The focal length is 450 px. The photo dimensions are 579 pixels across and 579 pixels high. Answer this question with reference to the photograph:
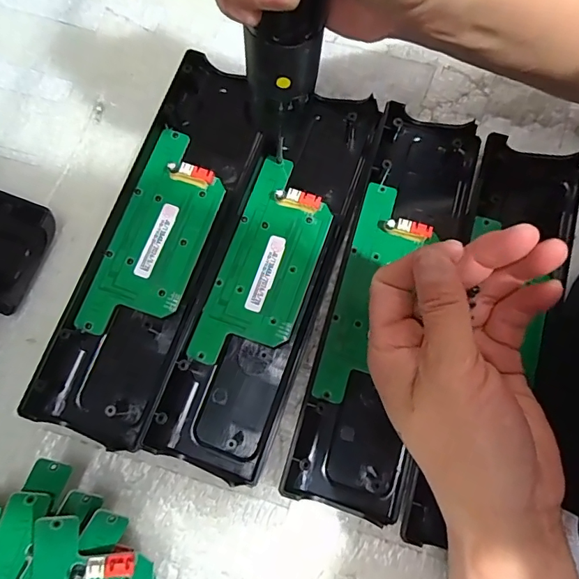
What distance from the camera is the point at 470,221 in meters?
0.290

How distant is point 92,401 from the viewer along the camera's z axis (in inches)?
10.36

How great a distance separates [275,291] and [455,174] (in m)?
0.145

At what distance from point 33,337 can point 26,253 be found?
5.5cm

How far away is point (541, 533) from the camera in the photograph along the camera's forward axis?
6.72 inches

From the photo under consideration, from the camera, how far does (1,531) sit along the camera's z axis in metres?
0.221

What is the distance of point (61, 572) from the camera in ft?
0.694

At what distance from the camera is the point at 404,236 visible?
278 mm

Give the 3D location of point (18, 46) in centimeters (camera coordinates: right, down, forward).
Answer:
(-19.3, -17.3, 31.8)

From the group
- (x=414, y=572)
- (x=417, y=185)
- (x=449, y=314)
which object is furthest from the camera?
(x=417, y=185)

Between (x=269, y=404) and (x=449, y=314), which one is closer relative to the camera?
(x=449, y=314)

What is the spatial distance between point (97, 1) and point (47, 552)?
356 millimetres

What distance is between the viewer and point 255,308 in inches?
10.51

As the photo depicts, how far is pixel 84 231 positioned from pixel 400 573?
0.906ft

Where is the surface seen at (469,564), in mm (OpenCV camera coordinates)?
(69, 105, 171)

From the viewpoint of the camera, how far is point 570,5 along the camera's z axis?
0.198m

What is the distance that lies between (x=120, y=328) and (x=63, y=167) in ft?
0.394

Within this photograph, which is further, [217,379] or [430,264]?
[217,379]

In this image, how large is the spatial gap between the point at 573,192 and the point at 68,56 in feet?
1.174

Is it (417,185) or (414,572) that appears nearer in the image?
(414,572)

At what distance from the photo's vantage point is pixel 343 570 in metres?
0.248

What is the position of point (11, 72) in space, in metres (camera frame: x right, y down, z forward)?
(-0.195, -0.152, 0.313)

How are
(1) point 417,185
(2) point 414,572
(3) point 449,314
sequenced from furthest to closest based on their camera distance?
(1) point 417,185 → (2) point 414,572 → (3) point 449,314
